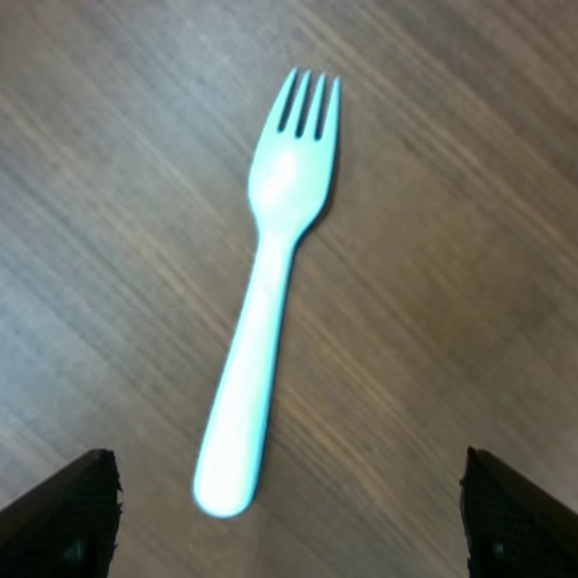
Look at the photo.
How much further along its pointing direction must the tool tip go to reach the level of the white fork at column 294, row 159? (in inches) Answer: 4.0 inches
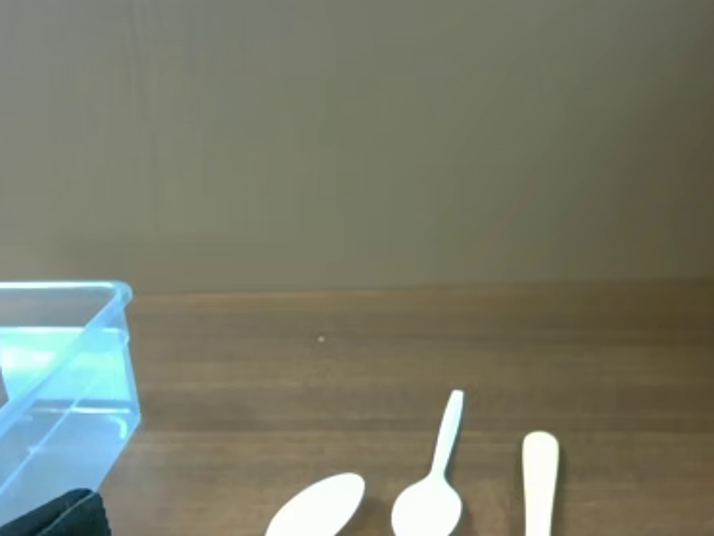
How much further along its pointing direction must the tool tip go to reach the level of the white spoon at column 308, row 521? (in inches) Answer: 7.4 inches
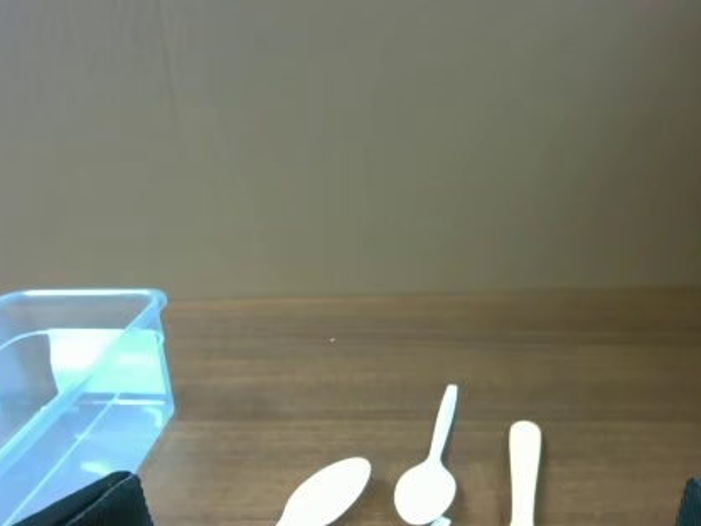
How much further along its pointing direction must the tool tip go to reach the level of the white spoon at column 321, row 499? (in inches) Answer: 7.4 inches
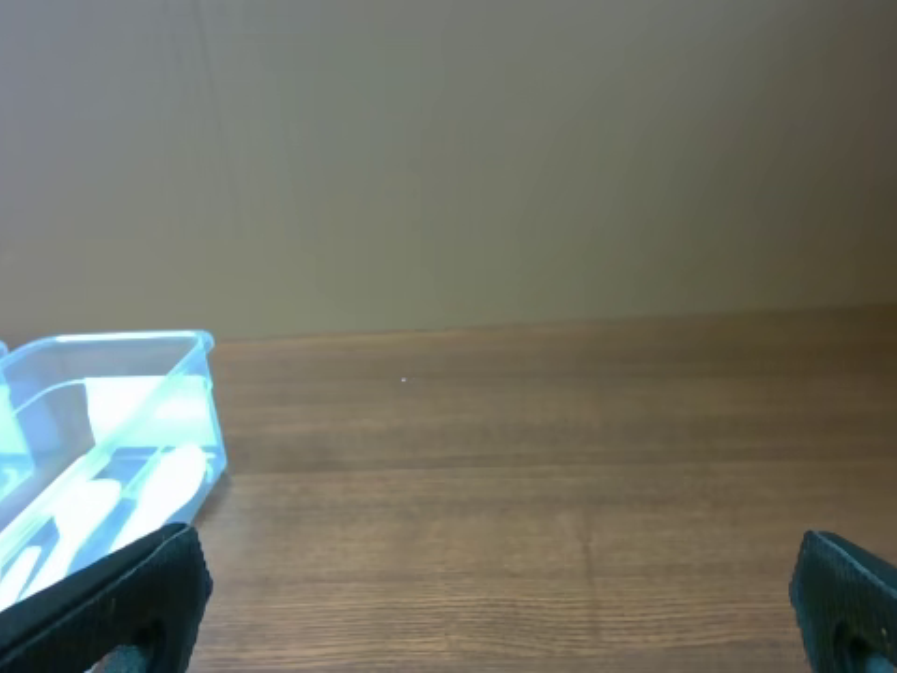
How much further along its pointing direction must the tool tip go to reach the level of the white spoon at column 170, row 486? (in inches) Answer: 9.5 inches
